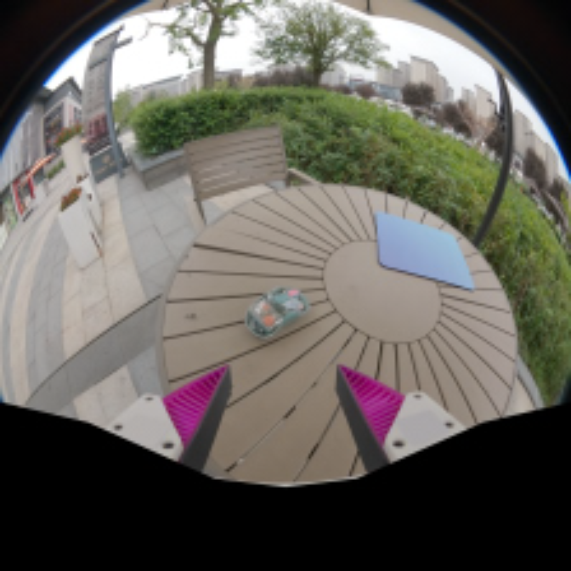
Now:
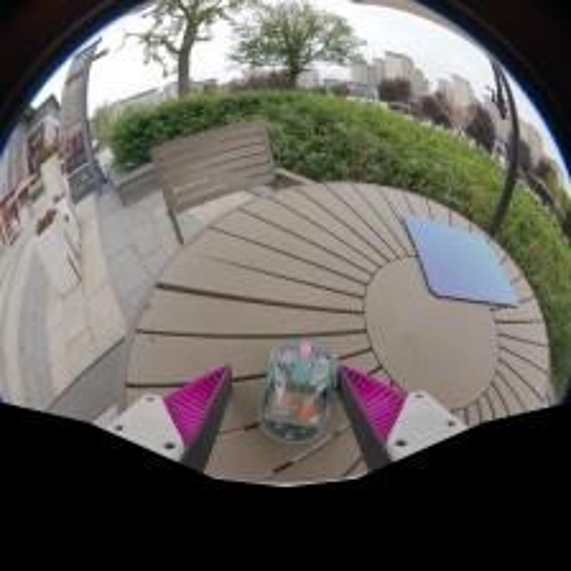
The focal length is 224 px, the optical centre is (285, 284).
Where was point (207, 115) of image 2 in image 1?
[230, 110]
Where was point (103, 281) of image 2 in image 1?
[124, 256]
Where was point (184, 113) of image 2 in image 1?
[209, 105]
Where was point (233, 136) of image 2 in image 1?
[253, 138]
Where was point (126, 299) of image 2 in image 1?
[146, 273]
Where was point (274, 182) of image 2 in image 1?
[287, 179]
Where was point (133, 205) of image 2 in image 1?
[156, 189]
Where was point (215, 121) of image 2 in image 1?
[238, 115]
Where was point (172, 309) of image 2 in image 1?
[203, 259]
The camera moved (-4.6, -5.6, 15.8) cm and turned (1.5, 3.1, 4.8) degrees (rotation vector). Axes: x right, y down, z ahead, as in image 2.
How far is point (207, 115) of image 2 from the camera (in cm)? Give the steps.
In image 1: (230, 110)
Lens distortion: too large to triangulate
Estimated depth ≈ 236.1 cm
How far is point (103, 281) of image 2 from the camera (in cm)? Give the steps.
In image 1: (124, 256)
Lens distortion: too large to triangulate
Estimated depth ≈ 132.6 cm
